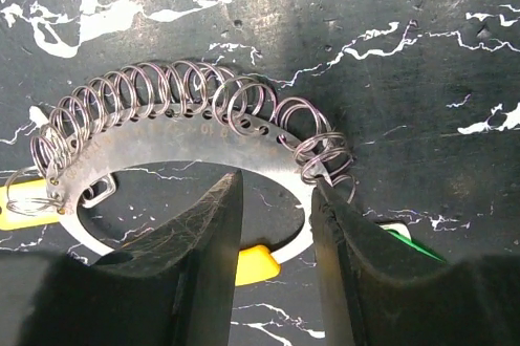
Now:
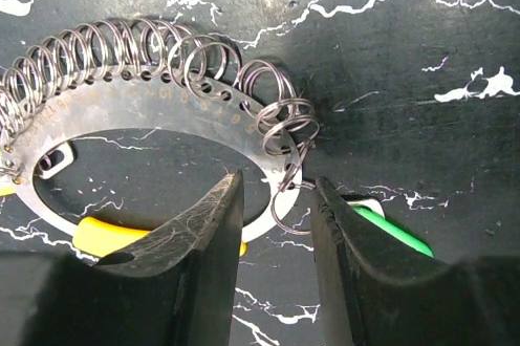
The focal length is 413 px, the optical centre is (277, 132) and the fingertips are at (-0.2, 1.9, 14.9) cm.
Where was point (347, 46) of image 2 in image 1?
[378, 85]
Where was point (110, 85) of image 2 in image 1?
[154, 122]
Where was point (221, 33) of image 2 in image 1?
[260, 73]
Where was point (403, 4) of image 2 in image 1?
[429, 48]
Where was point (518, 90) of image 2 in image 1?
out of view
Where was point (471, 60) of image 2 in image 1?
[491, 97]
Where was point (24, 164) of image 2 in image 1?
[69, 195]
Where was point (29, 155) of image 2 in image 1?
[74, 187]
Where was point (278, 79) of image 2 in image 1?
[314, 115]
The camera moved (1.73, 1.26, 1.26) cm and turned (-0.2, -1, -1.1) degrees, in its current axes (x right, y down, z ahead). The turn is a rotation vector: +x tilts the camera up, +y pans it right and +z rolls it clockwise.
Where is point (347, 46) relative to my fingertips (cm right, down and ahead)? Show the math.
Same point in image 1: (378, 85)
Lens distortion: small
Corrected for the turn = (378, 85) rotated by (0.2, 1, 1.1) degrees = (387, 85)
Disparity in x = 387 - 347 = 40 px
Pixels from centre = 387 - 277 = 110 px
Depth = (focal length * move right - pixels from centre * move ahead) / disparity = (413 * 1.73 - 110 * 1.26) / 40 = (714.49 - 138.6) / 40 = 575.89 / 40 = 14.4 cm
Right of the camera = (x - centre x) * depth / focal length = (347 - 277) * 14.4 / 413 = 2.4 cm
Down from the camera = (y - centre y) * depth / focal length = (46 - 132) * 14.4 / 413 = -3.0 cm
From the fingertips = (right, down, depth) - fingertips = (2.4, -3.0, 14.4) - (-0.2, 1.9, 14.9) = (2.6, -4.9, -0.5) cm
Between the fingers? no
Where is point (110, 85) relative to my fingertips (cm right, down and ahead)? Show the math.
Same point in image 1: (154, 122)
Lens distortion: small
Corrected for the turn = (154, 122) rotated by (0.2, 1, 1.1) degrees = (162, 118)
Disparity in x = 162 - 110 = 52 px
Pixels from centre = 162 - 277 = -115 px
Depth = (focal length * move right - pixels from centre * move ahead) / disparity = (413 * 1.73 - (-115) * 1.26) / 52 = (714.49 - (-144.9)) / 52 = 859.39 / 52 = 16.5 cm
Right of the camera = (x - centre x) * depth / focal length = (110 - 277) * 16.5 / 413 = -6.7 cm
Down from the camera = (y - centre y) * depth / focal length = (85 - 132) * 16.5 / 413 = -1.9 cm
From the fingertips = (right, down, depth) - fingertips = (-6.7, -1.9, 16.5) - (-0.2, 1.9, 14.9) = (-6.5, -3.8, 1.6) cm
Between the fingers? no
